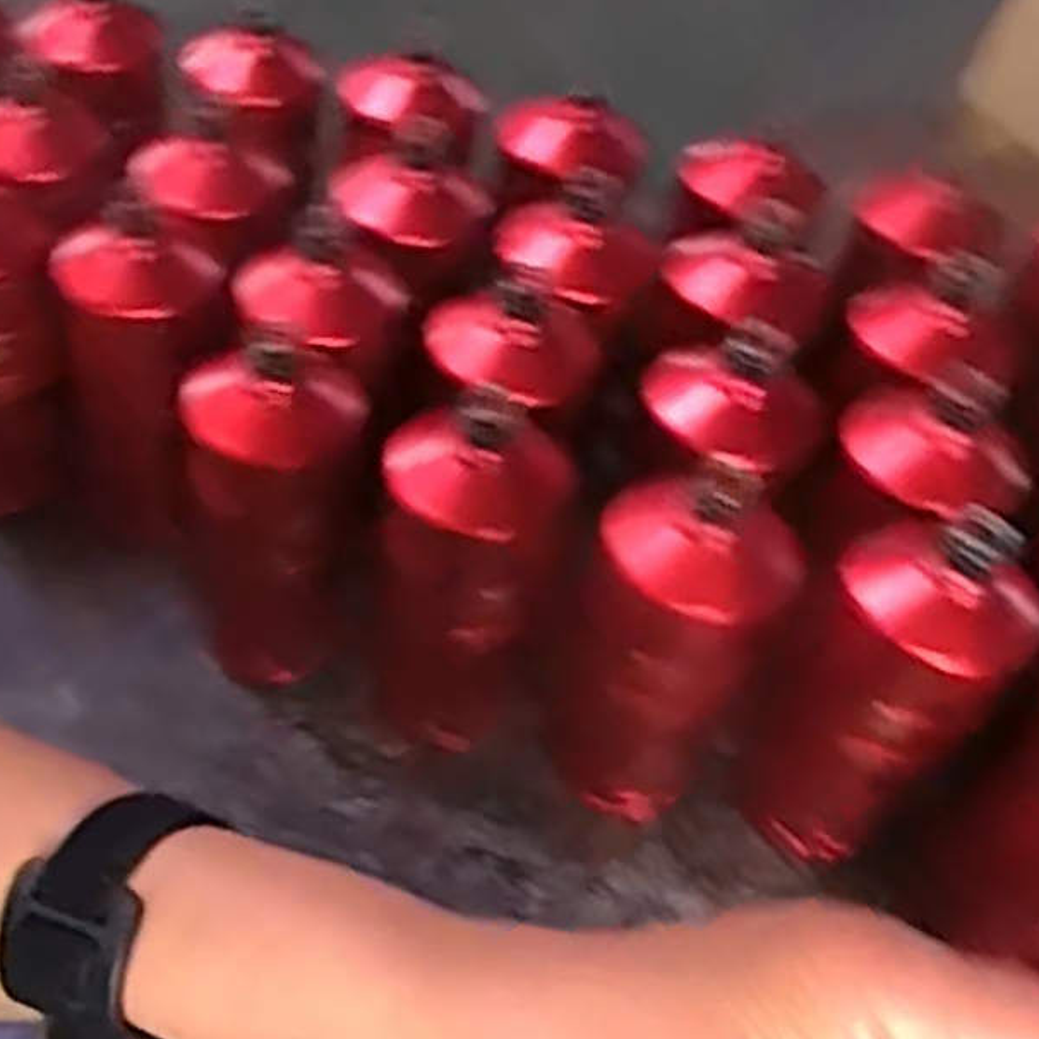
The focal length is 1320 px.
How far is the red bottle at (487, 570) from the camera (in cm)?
65.4
